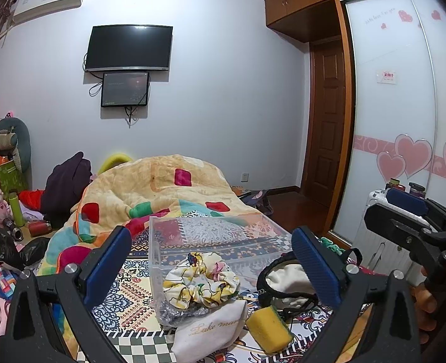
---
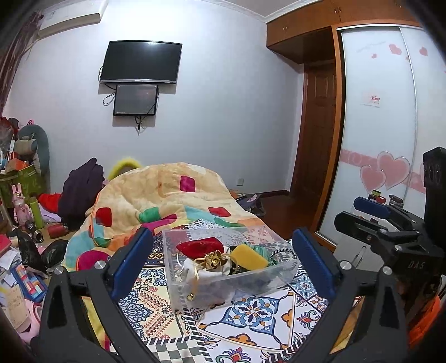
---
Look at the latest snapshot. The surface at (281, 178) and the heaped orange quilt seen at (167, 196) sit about 198.4 centimeters from each other.
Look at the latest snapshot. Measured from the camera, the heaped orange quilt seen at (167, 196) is 79.2 centimeters away.
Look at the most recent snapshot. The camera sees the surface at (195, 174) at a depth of 95.6 centimeters.
